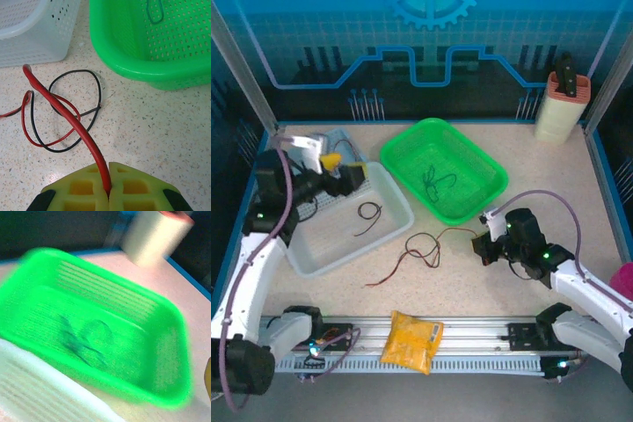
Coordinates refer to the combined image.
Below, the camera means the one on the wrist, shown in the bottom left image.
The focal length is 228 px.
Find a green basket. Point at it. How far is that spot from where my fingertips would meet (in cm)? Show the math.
Where the fingertips would meet: pixel (96, 368), depth ~ 9.3 cm
Green basket: pixel (151, 315), depth ~ 55.3 cm
Forward = object depth - fingertip depth = 55.3 - 9.3 = 46.0 cm
Right of the fingertips ~ 14.0 cm
Down from the fingertips ~ 4.0 cm
Straight-line distance = sqrt(forward**2 + right**2 + down**2) = sqrt(46.0**2 + 14.0**2 + 4.0**2) = 48.2 cm
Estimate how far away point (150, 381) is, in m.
0.463
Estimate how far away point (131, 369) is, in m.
0.479
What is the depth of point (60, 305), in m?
0.541
